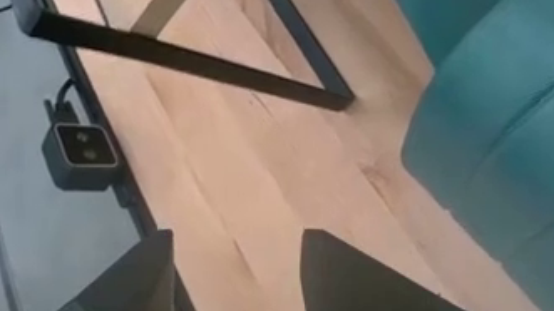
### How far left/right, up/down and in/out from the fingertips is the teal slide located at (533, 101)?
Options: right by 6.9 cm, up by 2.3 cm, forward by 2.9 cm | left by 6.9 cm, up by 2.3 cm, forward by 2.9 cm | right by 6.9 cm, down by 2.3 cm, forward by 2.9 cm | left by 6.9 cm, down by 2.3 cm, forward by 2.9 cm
right by 6.9 cm, up by 2.3 cm, forward by 2.9 cm

